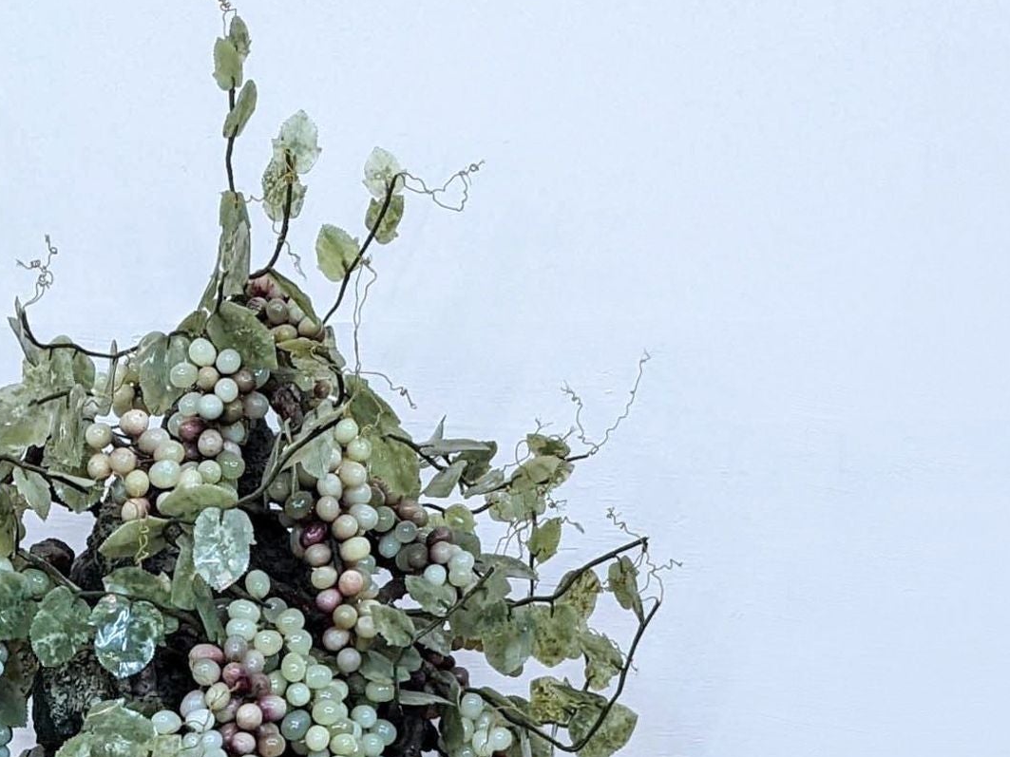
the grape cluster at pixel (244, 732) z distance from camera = 193.8 centimeters
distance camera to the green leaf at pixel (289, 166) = 196.0 centimeters
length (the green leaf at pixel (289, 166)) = 6.4 centimeters
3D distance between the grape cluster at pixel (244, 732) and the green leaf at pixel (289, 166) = 31.9 centimeters
